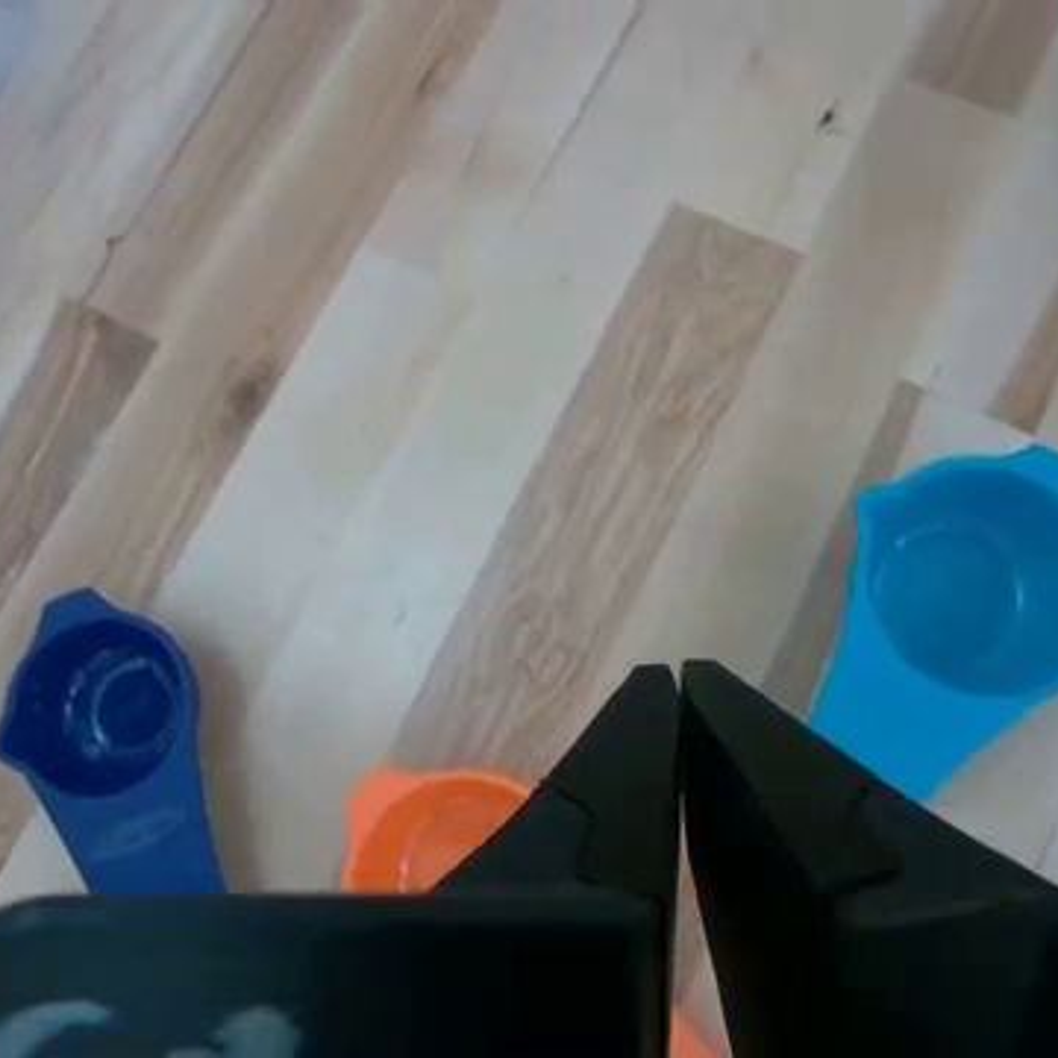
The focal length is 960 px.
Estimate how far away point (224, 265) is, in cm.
32.0
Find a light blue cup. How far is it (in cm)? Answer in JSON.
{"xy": [983, 586], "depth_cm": 27.7}
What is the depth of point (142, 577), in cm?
29.9
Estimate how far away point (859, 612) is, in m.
0.251
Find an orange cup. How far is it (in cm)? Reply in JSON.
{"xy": [421, 812], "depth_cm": 25.3}
